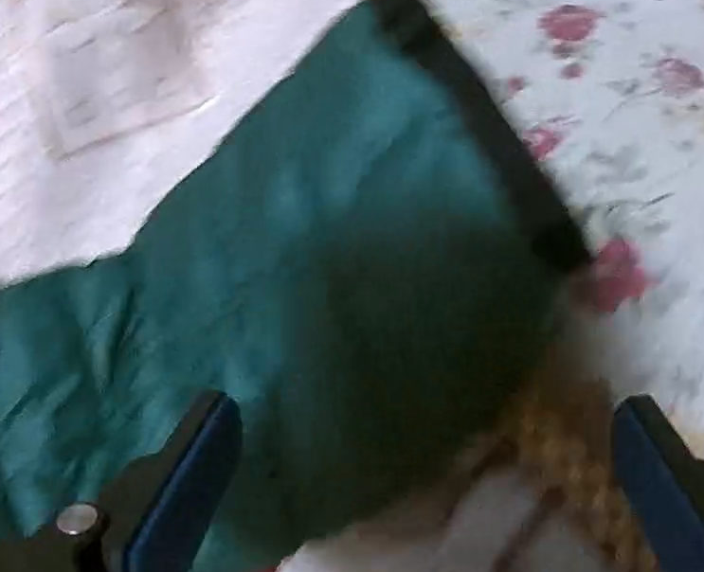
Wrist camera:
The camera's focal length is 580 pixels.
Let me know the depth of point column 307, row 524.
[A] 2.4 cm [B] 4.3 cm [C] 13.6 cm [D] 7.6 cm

C

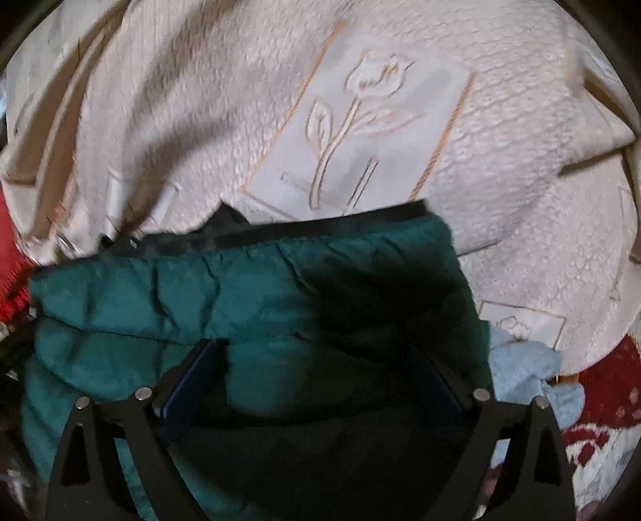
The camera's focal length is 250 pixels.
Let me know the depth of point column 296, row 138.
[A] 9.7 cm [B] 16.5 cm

B

